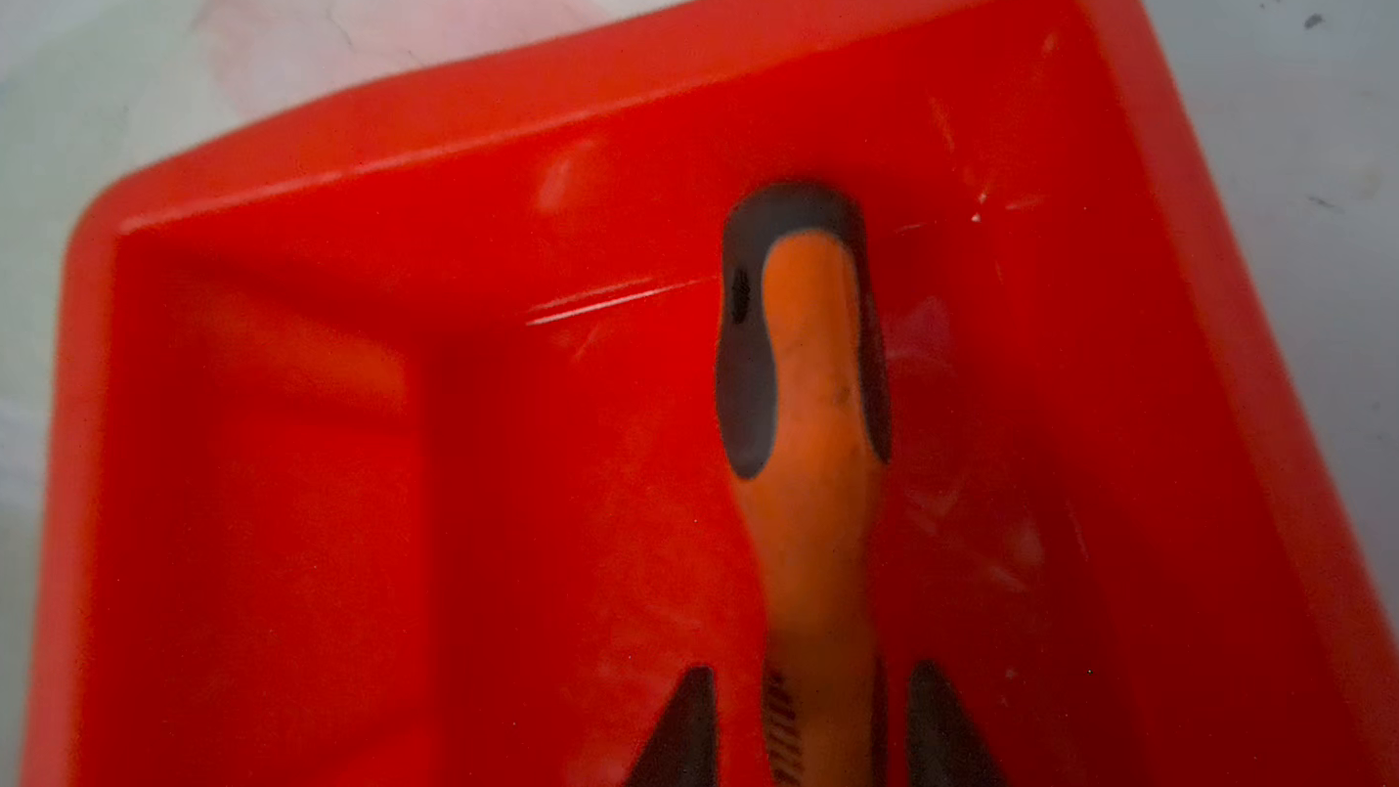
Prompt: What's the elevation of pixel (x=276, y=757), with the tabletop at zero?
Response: Its height is 37 mm.

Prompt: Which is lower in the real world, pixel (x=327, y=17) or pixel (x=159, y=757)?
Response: Pixel (x=327, y=17) is lower.

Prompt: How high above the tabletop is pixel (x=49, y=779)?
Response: It's 60 mm up.

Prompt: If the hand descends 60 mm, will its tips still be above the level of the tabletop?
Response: Nope

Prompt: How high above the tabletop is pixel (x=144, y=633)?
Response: It's 54 mm up.

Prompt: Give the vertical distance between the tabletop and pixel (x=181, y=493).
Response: It's 51 mm up.

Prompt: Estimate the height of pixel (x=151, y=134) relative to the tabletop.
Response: It's 0 mm up.

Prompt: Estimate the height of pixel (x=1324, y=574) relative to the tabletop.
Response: It's 58 mm up.

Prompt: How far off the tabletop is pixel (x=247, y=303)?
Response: It's 44 mm up.

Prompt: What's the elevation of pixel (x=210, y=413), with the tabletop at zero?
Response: It's 48 mm up.

